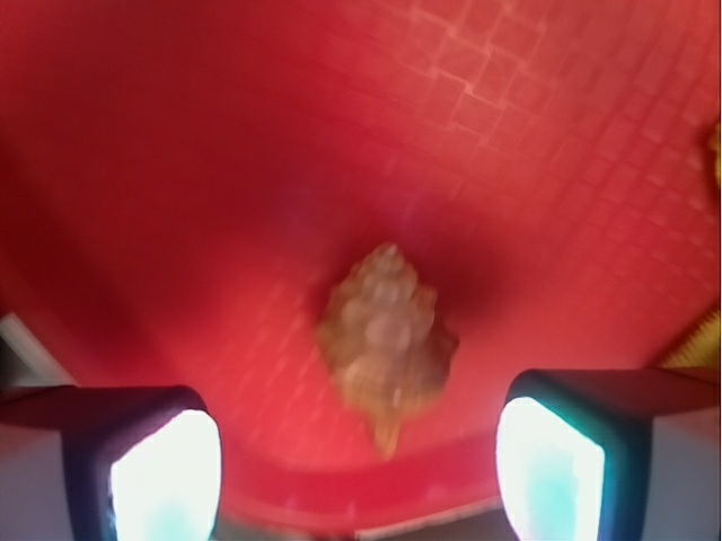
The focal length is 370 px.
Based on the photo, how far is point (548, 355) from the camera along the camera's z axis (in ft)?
0.395

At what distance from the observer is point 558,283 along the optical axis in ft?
0.353

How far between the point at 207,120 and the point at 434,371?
8.3 centimetres

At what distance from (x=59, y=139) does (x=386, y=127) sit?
7.9 centimetres

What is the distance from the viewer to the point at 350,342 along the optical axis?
0.309 ft

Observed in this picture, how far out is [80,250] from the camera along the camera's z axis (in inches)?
3.79

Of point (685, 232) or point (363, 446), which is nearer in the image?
point (685, 232)

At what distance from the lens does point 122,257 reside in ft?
0.328

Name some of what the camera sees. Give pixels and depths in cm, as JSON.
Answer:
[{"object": "shell", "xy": [386, 340], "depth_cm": 9.3}]

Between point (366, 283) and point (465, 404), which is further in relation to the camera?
point (465, 404)

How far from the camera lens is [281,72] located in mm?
81

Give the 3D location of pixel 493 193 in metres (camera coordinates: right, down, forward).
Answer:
(0.039, -0.021, 0.094)

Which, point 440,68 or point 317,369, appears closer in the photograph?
point 440,68

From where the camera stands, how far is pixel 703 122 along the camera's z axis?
8.6cm

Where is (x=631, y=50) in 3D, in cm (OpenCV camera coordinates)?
(6.7, -5.3, 7.8)

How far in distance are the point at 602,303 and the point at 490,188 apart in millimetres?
56

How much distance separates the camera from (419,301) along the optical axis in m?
0.095

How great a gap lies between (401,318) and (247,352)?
5.3 cm
